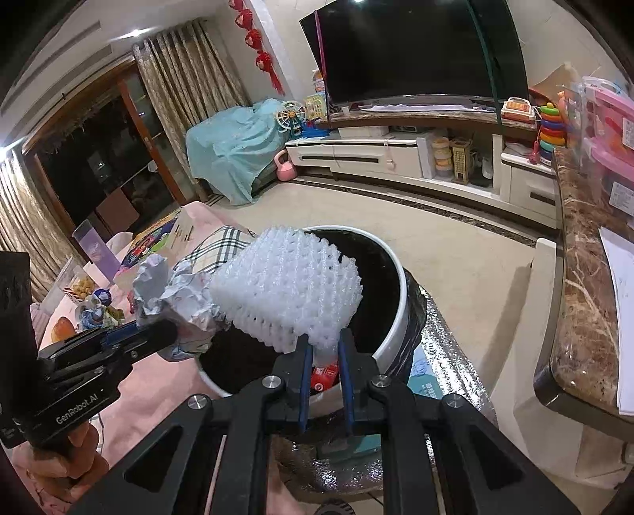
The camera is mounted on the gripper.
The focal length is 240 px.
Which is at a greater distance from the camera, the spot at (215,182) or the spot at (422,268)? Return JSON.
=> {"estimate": "spot at (215,182)"}
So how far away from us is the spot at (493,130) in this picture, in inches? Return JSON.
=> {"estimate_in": 25.7}
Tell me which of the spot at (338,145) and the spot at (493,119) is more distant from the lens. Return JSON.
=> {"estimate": "spot at (338,145)"}
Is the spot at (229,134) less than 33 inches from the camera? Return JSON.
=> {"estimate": false}
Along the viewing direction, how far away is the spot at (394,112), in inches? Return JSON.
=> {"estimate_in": 39.3}
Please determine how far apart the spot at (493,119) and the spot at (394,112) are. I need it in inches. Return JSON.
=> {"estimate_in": 20.5}
